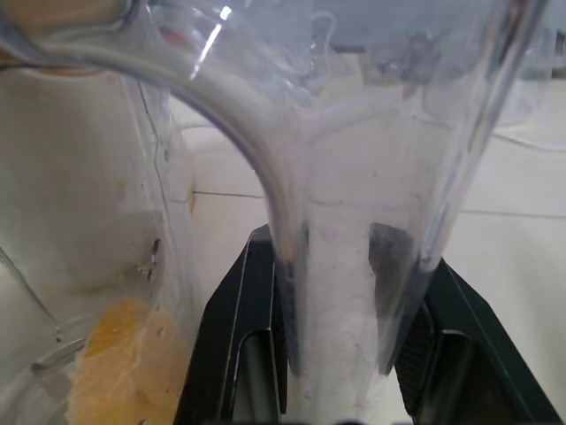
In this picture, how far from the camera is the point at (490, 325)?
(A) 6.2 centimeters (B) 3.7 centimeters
A
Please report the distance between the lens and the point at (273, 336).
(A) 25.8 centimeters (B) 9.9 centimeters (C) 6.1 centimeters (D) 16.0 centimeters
C
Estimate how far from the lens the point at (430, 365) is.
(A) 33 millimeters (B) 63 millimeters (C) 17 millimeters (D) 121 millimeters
B
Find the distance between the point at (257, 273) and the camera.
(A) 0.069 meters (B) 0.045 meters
A
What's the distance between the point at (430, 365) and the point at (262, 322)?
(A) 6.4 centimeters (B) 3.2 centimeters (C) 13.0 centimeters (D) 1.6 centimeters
B
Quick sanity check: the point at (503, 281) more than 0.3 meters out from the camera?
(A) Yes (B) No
B
